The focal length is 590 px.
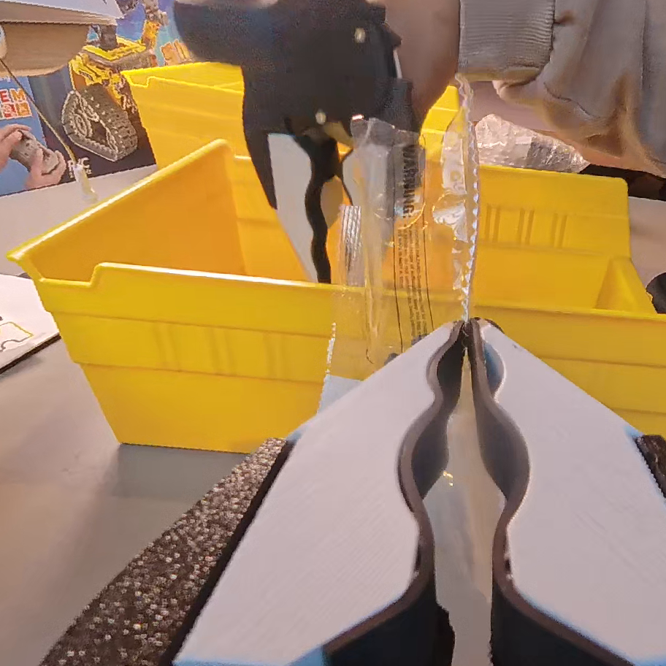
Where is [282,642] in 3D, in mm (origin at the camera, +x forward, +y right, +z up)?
(66, -5, -35)

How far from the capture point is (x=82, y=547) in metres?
0.266

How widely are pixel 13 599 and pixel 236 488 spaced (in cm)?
20.1

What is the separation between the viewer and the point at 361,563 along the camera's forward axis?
74mm

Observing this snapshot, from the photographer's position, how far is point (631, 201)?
2.217 feet

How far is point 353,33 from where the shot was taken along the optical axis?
11.91 inches

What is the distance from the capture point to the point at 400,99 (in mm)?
312

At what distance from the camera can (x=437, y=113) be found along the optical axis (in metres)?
0.551

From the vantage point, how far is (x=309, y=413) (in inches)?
11.12

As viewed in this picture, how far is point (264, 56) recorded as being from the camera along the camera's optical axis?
0.244m

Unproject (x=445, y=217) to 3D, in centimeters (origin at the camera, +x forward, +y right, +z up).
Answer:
(13.7, 2.8, 2.6)

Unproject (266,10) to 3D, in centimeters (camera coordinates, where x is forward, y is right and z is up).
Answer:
(23.4, -1.8, 11.3)

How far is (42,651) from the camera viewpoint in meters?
0.225
